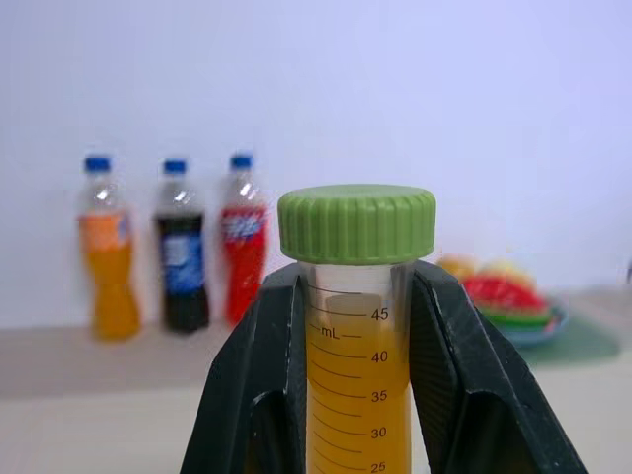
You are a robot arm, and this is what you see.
- yellow-orange tube in view: yes
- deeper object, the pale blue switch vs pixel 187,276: pale blue switch not visible
